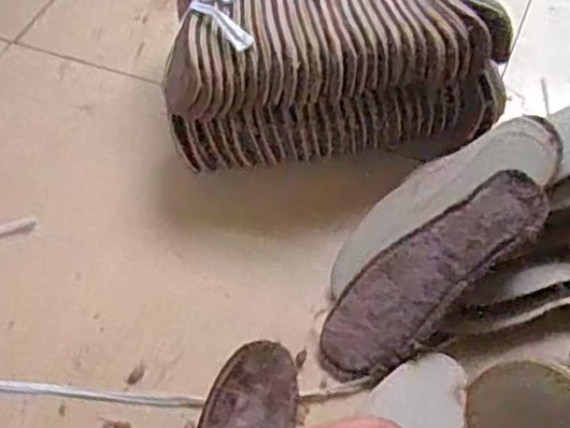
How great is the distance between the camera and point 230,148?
0.767 m

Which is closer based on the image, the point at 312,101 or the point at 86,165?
the point at 312,101

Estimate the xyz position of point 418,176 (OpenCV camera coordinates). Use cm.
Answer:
(12.7, -3.5, 67.8)

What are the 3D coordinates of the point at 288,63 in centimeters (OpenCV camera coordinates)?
(0.4, -14.3, 69.3)

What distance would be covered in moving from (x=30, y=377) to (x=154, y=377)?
0.118 metres

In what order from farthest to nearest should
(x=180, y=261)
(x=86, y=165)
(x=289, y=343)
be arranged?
(x=86, y=165) > (x=180, y=261) > (x=289, y=343)

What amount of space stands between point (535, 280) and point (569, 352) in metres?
0.074

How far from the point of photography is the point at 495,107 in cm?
74.2

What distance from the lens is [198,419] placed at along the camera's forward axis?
647mm

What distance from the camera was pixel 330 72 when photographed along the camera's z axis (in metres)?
0.696

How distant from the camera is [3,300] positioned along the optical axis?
0.747m

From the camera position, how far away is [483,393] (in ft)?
1.000

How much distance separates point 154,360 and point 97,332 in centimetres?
6.7

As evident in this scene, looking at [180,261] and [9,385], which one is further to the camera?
[180,261]

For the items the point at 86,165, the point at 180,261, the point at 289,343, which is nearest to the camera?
the point at 289,343

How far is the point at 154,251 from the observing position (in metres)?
0.773

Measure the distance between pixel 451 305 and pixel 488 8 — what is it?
0.966 feet

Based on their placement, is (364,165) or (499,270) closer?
(499,270)

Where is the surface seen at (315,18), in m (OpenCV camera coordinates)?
(0.030, -0.191, 0.708)

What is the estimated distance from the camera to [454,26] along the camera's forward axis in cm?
68.9

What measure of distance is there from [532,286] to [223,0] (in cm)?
41.9

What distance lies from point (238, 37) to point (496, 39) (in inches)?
9.85

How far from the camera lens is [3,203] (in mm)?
820
